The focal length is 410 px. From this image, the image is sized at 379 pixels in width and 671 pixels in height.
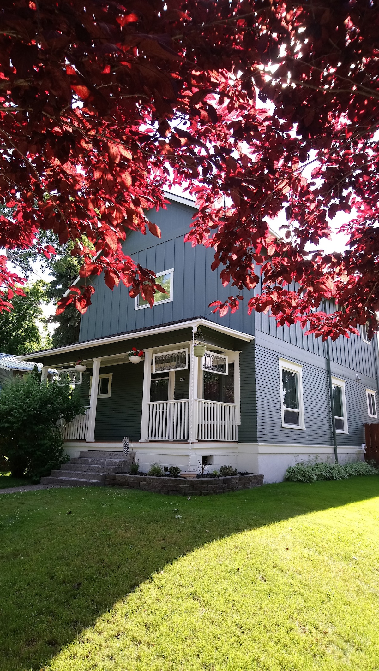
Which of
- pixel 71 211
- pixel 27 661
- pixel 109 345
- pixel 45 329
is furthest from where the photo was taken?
pixel 45 329

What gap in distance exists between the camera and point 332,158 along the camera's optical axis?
12.6 feet

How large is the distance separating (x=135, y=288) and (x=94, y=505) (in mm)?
4583

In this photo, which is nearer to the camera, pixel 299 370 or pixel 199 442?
pixel 199 442

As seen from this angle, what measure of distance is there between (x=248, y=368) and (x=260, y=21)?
8.61 metres

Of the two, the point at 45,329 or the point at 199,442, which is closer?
the point at 199,442

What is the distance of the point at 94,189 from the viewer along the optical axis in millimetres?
3807

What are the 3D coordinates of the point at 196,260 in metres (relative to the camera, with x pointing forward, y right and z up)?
(12.47, 0.21, 2.30)

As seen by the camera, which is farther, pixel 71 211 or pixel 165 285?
pixel 165 285

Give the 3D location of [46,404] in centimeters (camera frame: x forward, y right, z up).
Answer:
(1102, -389, -187)

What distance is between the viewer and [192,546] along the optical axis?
185 inches

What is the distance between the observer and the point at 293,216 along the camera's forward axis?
12.7 ft

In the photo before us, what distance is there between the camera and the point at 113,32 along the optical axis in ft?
6.42

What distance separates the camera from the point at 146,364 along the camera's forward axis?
1091 centimetres

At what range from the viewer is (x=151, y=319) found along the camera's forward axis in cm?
1334

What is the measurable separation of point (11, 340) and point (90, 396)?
24148 mm

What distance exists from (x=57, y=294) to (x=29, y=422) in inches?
577

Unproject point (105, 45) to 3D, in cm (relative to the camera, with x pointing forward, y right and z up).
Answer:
(183, -38, 131)

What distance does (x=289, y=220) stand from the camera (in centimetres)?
386

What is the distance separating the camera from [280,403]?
38.4ft

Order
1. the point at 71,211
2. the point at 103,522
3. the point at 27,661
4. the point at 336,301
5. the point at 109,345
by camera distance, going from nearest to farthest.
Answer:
the point at 27,661 → the point at 71,211 → the point at 336,301 → the point at 103,522 → the point at 109,345

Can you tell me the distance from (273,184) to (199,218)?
903mm

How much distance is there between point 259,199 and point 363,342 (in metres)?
18.5
